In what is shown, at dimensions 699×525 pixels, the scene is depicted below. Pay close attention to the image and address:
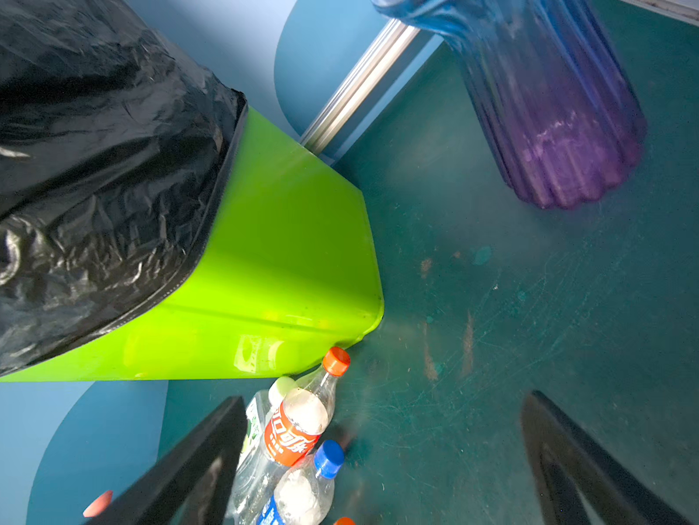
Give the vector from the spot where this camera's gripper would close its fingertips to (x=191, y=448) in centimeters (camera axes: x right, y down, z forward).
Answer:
(-4.5, -0.2, -2.0)

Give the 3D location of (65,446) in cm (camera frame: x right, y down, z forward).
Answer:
(-62.0, 37.5, 73.8)

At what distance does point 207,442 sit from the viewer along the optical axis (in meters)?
0.08

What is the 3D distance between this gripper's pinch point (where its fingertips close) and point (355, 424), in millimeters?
292

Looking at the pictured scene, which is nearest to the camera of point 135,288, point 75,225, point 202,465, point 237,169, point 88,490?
point 202,465

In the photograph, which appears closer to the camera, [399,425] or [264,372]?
[399,425]

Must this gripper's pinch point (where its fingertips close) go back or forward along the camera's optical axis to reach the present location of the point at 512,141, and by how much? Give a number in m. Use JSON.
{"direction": "forward", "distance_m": 0.091}

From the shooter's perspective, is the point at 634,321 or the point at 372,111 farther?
the point at 372,111

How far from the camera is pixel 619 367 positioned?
0.641 ft

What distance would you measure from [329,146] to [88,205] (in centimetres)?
40.4

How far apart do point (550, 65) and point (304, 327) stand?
286mm

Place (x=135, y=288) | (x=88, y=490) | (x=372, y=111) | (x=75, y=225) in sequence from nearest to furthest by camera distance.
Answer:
(x=75, y=225), (x=135, y=288), (x=372, y=111), (x=88, y=490)

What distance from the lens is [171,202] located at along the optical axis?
217 millimetres

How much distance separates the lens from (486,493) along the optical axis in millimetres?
240

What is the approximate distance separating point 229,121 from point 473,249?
0.28m

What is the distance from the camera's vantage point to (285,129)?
495mm

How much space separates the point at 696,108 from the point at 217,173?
1.247 ft

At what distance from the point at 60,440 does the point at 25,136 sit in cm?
84.6

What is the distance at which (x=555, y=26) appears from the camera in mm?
134

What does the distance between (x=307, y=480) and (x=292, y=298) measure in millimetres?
197

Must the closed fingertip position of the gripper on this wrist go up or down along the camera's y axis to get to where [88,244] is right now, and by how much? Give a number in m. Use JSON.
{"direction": "up", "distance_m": 0.054}

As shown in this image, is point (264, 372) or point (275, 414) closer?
point (275, 414)

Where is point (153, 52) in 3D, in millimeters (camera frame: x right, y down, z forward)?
(-149, -151, 229)

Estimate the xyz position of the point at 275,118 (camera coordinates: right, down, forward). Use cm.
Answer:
(-11.9, -22.2, 48.0)

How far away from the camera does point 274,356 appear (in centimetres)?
37.4

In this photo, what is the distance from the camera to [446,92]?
391 millimetres

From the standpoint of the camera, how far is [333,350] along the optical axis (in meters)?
0.36
